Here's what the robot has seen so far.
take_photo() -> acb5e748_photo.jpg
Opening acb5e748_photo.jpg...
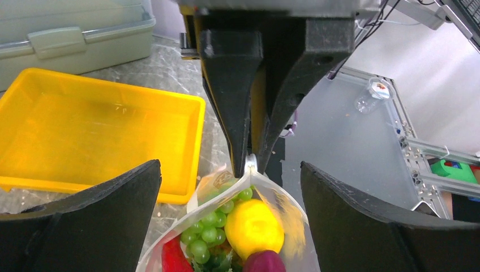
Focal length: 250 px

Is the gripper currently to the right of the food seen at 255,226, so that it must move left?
no
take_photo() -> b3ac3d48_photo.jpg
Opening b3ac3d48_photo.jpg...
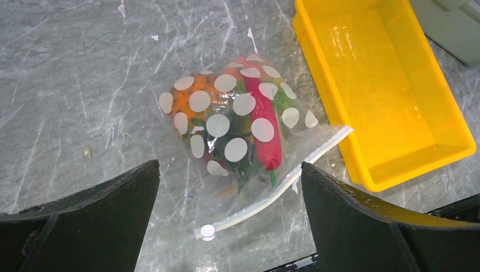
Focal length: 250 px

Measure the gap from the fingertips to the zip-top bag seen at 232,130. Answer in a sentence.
The fingertips are 14.7 cm from the zip-top bag seen at 232,130.
